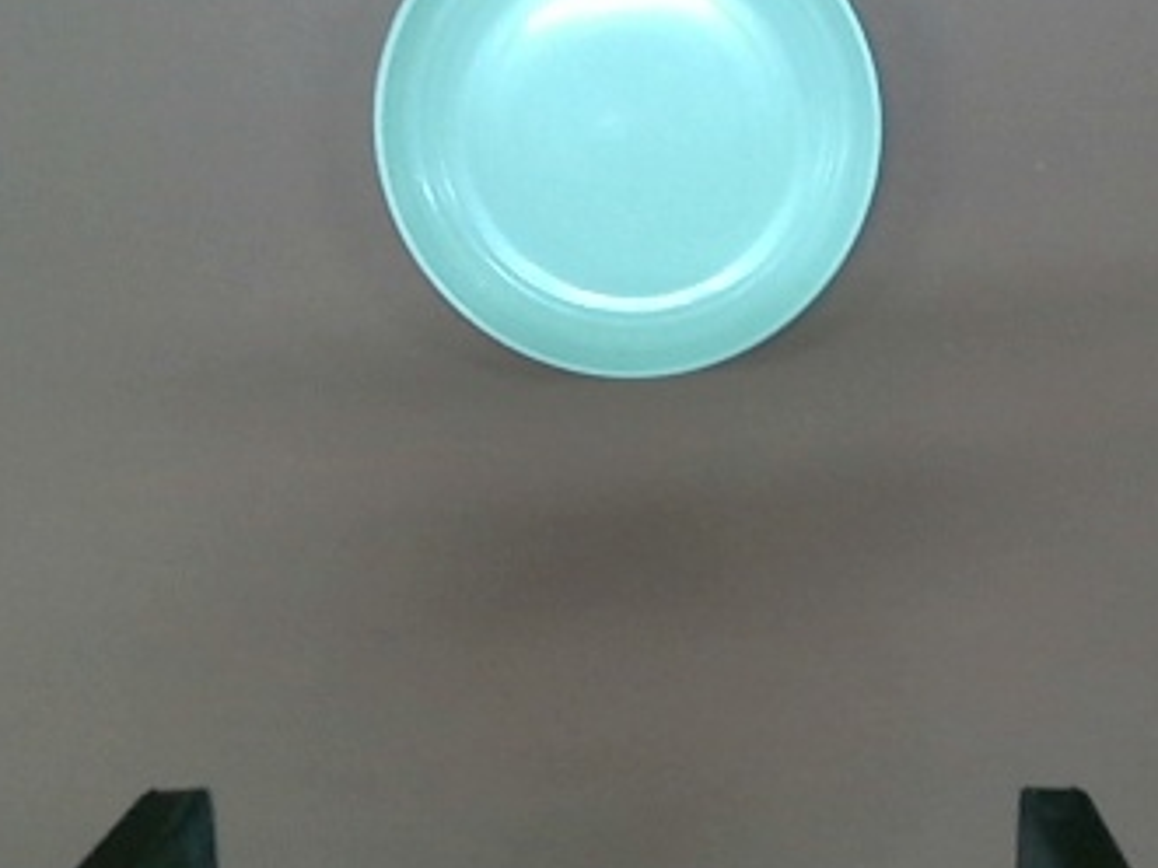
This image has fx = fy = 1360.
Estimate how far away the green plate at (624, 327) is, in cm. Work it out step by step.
True span ~ 19.8 cm
Edge pixels: (376, 126), (883, 126)
Apparent span = 883 - 376 = 507 px
Distance from the camera = focal length * true span / apparent span = 1360 * 19.8 / 507 = 53.1 cm
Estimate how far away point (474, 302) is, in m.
0.545
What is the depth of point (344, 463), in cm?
57.9
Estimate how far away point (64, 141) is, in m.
0.551
